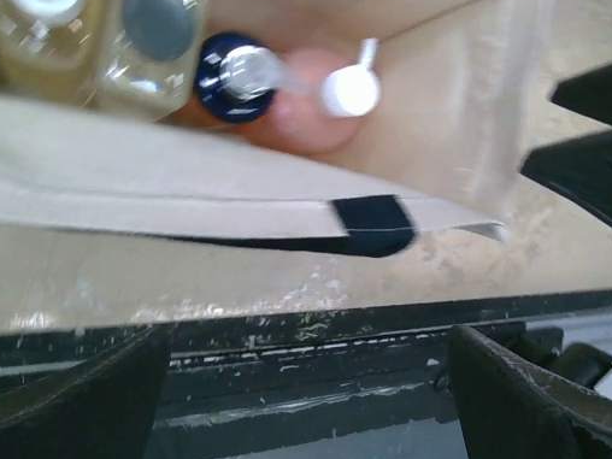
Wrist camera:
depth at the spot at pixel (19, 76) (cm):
25.1
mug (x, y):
Not visible.
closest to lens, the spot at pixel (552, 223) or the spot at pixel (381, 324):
spot at pixel (381, 324)
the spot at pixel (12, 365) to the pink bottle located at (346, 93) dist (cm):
35.4
